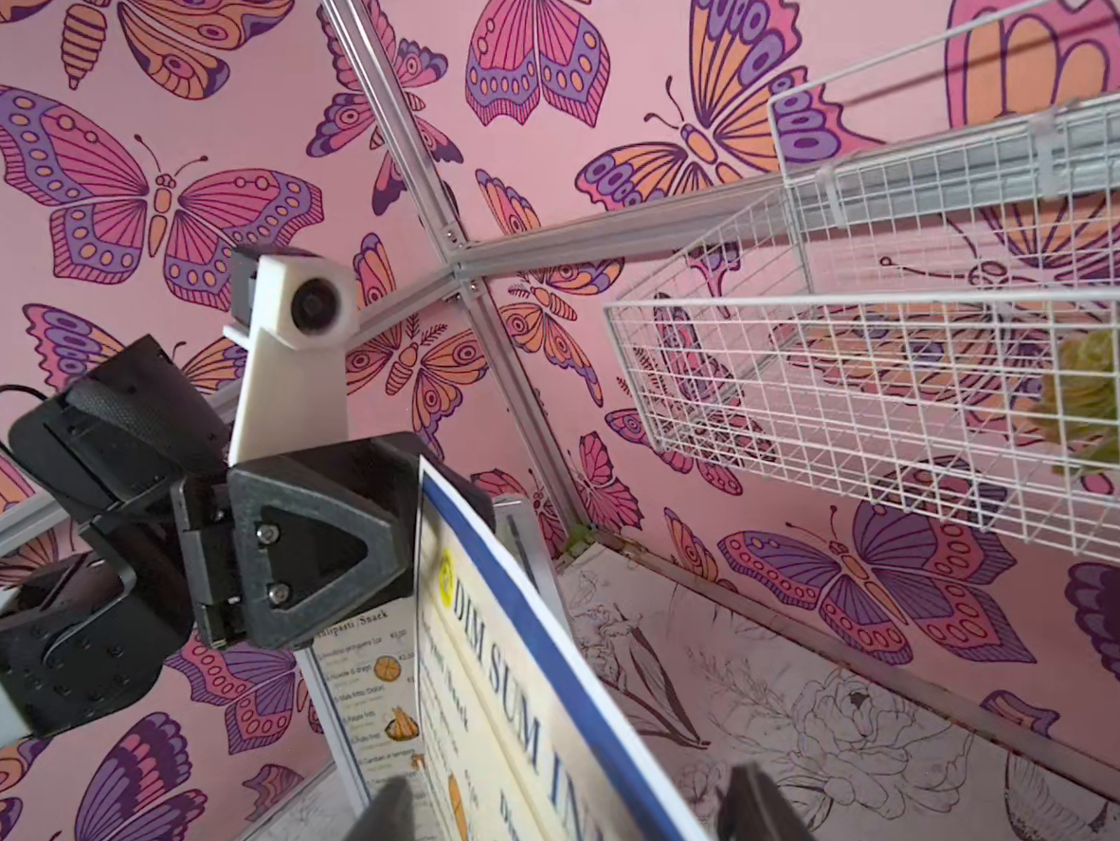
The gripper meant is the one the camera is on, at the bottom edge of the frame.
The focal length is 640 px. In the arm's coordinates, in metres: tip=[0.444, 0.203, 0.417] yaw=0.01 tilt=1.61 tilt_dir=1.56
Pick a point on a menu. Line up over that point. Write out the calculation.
Menu: at (565, 797)
Spot straight below the gripper: below the picture
Offset right in the picture ≈ -0.007 m
Offset up in the picture ≈ 0.013 m
Picture right, in the arm's axes = (cos(yaw), sin(yaw)) = (cos(0.01), sin(0.01)) = (1.000, 0.010)
Picture up, in the arm's axes = (-sin(yaw), cos(yaw)) = (-0.010, 1.000)
Move = offset right * picture right + offset up * picture up = -0.007 * (1.000, 0.010) + 0.013 * (-0.010, 1.000) = (-0.007, 0.013) m
Goal = tip + move = (0.444, 0.203) + (-0.007, 0.013) = (0.437, 0.216) m
Distance to move = sqrt((-0.007)^2 + 0.013^2) = 0.015 m
Lined up before the move (within 0.02 m)? 0.015 < 0.02, so yes
